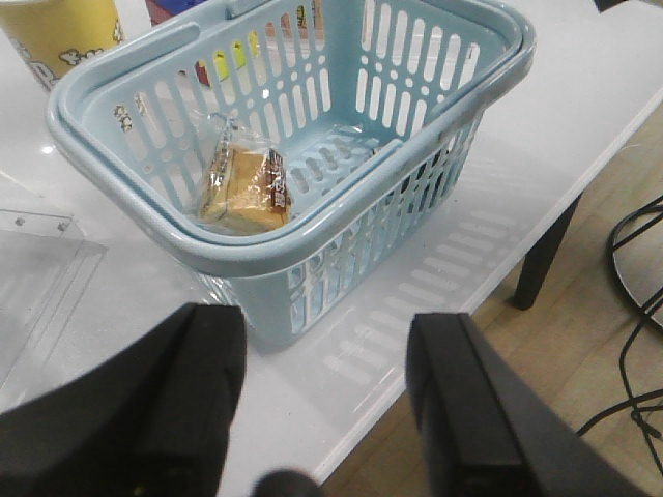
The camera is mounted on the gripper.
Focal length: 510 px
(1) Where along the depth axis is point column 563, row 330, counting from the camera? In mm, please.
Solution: 1346 mm
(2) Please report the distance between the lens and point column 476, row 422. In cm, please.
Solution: 8 cm
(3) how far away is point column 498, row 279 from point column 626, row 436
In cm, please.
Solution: 98 cm
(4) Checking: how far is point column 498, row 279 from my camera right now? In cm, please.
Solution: 46 cm
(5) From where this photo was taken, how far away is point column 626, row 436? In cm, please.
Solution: 117 cm
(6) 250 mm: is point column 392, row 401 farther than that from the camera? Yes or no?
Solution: yes
